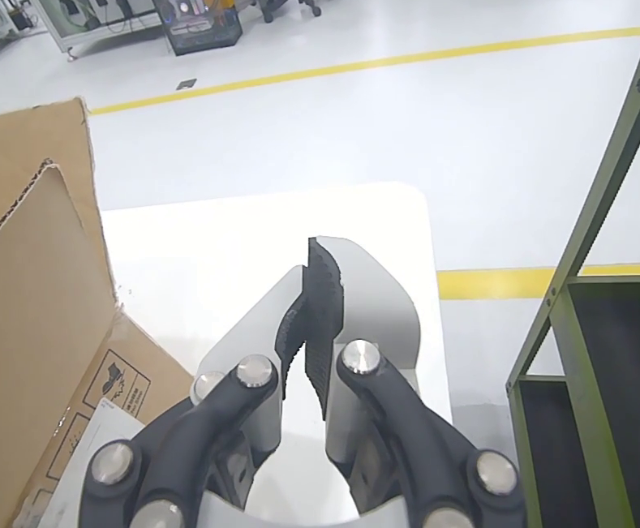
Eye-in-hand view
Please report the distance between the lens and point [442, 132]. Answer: 157.8 cm from the camera.
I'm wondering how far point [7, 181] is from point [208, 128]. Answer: ~189.1 cm
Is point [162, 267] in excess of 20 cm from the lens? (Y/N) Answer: Y
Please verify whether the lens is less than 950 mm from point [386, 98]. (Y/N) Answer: N
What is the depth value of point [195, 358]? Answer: Point [195, 358] sits about 39.0 cm away.
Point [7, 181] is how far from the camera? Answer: The depth is 23.4 cm.
